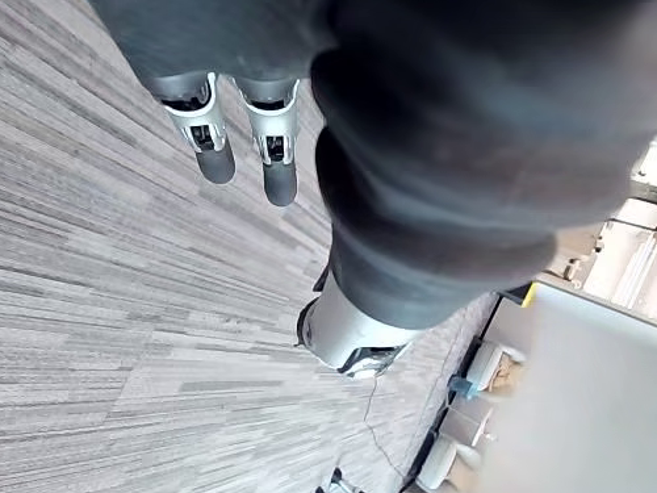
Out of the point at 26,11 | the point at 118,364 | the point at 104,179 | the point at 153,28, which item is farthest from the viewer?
the point at 118,364

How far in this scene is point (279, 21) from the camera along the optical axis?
0.231 feet

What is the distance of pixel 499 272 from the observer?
0.270 ft

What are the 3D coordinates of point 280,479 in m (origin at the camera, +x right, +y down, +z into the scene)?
(-0.206, 1.009, 1.725)

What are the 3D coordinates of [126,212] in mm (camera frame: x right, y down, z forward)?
(-355, -60, 705)

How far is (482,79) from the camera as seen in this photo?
0.174 ft

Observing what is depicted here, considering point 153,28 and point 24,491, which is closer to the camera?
point 153,28

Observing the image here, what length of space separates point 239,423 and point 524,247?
137.3 centimetres

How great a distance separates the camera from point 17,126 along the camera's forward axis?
0.536 meters

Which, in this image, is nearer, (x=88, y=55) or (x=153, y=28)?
(x=153, y=28)

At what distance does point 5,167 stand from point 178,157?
0.854 feet

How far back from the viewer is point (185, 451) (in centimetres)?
111.5

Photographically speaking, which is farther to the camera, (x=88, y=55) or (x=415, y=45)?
(x=88, y=55)

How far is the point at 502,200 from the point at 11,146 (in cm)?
66.9

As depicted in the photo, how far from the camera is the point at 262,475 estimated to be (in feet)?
5.111

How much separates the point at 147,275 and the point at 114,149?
0.850 feet

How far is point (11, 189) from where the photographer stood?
55.8 centimetres

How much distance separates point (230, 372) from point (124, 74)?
32.11 inches

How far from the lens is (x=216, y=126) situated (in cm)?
15.1

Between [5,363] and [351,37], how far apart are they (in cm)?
81.1

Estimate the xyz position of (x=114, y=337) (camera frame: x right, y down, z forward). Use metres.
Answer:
(-0.420, 0.179, 0.788)

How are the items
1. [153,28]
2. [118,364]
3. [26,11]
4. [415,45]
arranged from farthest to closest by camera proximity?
1. [118,364]
2. [26,11]
3. [153,28]
4. [415,45]

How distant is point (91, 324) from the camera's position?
2.415 ft
